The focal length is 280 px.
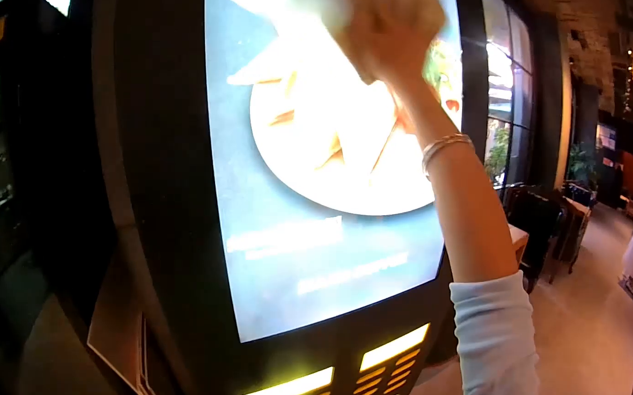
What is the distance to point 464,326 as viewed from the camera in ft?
0.59

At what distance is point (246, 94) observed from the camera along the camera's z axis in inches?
10.28

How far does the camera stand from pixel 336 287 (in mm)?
394

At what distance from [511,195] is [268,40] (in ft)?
10.60

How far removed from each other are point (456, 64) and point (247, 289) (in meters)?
0.46

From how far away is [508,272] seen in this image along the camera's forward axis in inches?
7.55

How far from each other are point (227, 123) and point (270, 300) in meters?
0.23

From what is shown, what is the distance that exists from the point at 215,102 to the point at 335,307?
0.33m

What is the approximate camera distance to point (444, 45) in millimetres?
359

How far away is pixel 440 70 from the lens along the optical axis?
365mm

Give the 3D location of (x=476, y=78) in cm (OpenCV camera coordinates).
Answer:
(28.4, -21.6, 40.7)

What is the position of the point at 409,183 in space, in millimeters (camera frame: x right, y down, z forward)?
(133, -23, 386)

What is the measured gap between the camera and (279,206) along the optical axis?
0.32 metres

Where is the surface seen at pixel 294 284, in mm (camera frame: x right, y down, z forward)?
(-29, 115, 357)

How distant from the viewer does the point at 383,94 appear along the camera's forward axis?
321mm

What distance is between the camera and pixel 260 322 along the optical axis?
34.2cm
